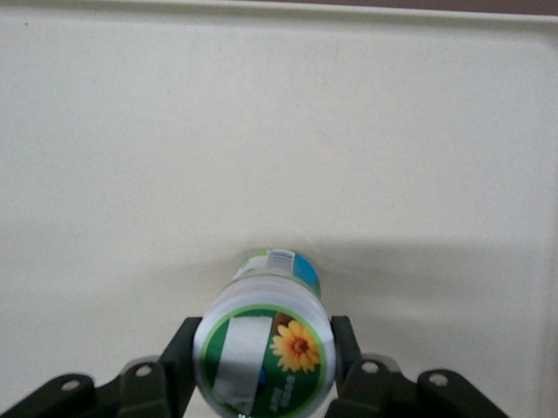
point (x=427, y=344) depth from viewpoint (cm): 22.4
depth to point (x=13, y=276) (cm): 23.4
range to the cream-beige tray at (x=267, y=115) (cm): 21.7
